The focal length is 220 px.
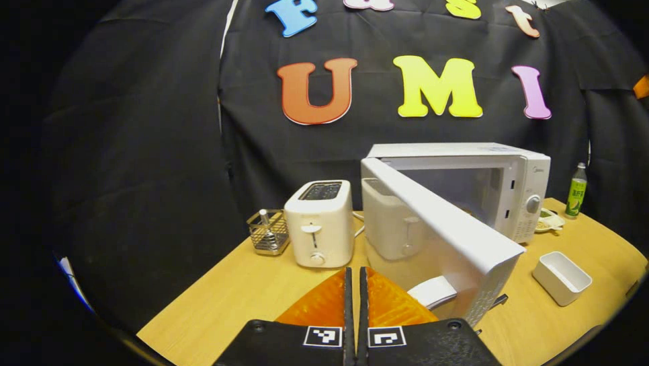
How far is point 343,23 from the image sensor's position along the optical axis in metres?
0.65

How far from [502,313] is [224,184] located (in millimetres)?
902

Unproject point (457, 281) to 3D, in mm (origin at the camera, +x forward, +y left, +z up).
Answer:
(99, -76, -69)

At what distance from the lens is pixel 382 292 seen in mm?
103

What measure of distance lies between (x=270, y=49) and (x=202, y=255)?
37.02 inches

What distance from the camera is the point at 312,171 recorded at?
0.78 metres

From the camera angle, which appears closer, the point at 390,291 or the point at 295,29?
the point at 390,291

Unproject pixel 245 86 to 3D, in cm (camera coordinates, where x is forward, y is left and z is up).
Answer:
(72.0, 32.3, 41.4)

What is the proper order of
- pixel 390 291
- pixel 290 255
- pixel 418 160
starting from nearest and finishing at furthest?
pixel 390 291
pixel 418 160
pixel 290 255

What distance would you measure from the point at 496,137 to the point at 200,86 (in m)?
1.15

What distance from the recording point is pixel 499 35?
19.01 inches

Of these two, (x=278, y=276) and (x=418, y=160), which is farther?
(x=278, y=276)

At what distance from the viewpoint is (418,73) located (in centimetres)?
65.0

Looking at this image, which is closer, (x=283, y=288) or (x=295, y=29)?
(x=283, y=288)

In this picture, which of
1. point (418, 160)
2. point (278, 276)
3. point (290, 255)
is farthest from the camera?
point (290, 255)

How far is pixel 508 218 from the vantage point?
0.33 metres

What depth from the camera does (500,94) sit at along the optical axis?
1.863ft

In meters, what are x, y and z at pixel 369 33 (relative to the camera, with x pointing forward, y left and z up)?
(0.644, -0.147, 0.668)

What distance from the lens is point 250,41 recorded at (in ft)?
2.23

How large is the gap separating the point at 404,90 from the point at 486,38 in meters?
0.53

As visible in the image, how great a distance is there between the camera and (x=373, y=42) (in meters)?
0.65

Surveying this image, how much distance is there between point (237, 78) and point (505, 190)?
951mm

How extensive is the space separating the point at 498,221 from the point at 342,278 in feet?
1.35
